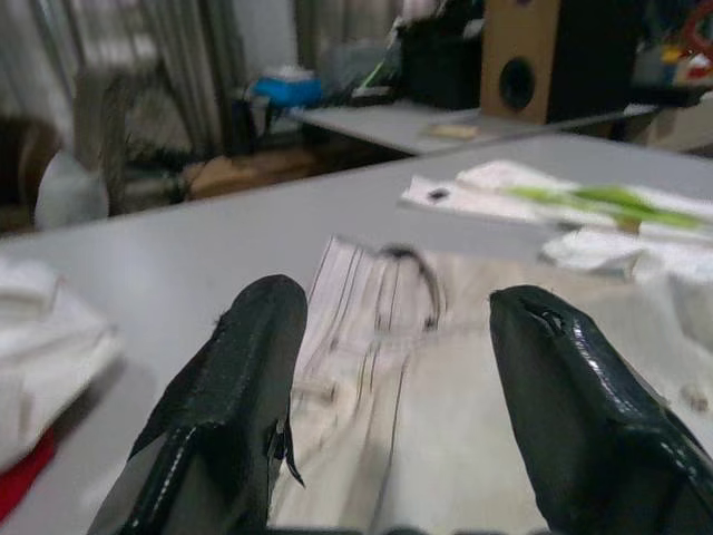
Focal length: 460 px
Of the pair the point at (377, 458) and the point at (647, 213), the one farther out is the point at (647, 213).
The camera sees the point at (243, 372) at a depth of 6.5 centimetres.
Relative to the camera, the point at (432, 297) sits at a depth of 34.6 centimetres.
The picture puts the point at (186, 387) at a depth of 6.5 centimetres.
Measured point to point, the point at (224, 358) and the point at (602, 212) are 52.6 centimetres apart.
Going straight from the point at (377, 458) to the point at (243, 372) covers 13.8 centimetres.
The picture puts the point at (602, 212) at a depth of 49.8 centimetres.
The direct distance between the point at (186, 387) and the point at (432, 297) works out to 29.3 centimetres.
